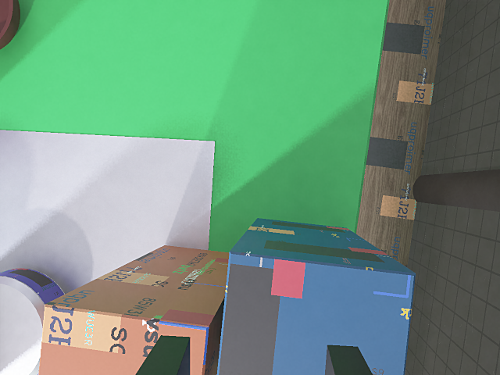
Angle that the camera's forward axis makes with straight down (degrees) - 5 degrees
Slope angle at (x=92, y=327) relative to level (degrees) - 0 degrees
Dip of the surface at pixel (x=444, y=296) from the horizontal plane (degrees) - 90 degrees
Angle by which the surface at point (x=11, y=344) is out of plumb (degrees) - 90 degrees
